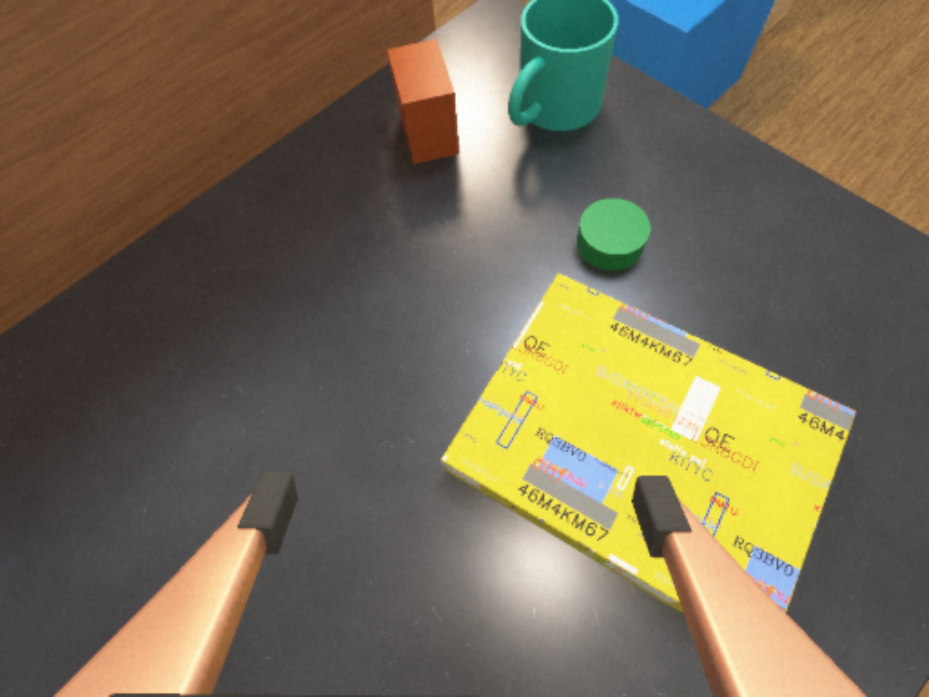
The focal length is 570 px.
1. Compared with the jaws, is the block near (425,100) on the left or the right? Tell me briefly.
It's left for the block near (425,100).
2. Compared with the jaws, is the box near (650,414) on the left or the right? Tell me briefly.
It's right for the box near (650,414).
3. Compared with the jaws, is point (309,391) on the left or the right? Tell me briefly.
It's left for point (309,391).
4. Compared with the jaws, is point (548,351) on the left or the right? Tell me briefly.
It's right for point (548,351).
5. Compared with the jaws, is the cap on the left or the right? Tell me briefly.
It's right for the cap.
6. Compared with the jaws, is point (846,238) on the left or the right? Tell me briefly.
It's right for point (846,238).
